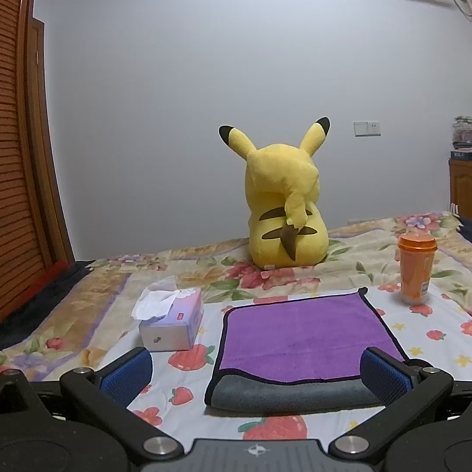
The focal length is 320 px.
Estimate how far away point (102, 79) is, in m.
1.57
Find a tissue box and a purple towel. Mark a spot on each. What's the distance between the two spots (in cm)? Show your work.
Tissue box: at (174, 332), depth ≈ 54.2 cm
Purple towel: at (307, 339), depth ≈ 54.1 cm
Offset across the image ≈ 22.9 cm
Depth offset = 54.2 - 54.1 = 0.1 cm
Total distance = √(offset across the image² + depth offset²) = √(22.9² + 0.1²) = 22.9 cm
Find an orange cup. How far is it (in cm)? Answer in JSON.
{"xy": [418, 247], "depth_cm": 56.7}
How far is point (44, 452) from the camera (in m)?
0.05
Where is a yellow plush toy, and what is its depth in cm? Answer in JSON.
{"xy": [285, 224], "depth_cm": 88.1}
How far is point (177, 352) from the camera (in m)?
0.55
